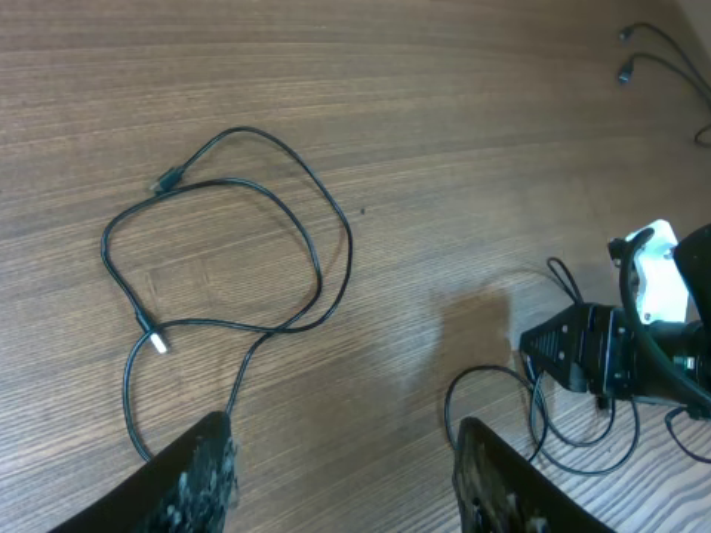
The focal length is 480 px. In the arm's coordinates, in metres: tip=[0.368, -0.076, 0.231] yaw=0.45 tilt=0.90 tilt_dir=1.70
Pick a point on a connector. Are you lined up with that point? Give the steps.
Connector: at (169, 178)
Where the gripper would land if lowered vertically: (208, 450)
Offset right in the picture ≈ -0.050 m
Offset up in the picture ≈ 0.185 m
Picture right, in the arm's axes = (cos(yaw), sin(yaw)) = (cos(0.45), sin(0.45)) = (0.900, 0.435)
Picture up, in the arm's axes = (-sin(yaw), cos(yaw)) = (-0.435, 0.900)
Move = offset right * picture right + offset up * picture up = -0.050 * (0.900, 0.435) + 0.185 * (-0.435, 0.900) = (-0.125, 0.145) m
Target = tip + move = (0.368, -0.076) + (-0.125, 0.145) = (0.243, 0.069) m
Distance to move = sqrt((-0.125)^2 + 0.145^2) = 0.191 m
Lined up (within 0.02 m)? 0.191 >= 0.02, so no
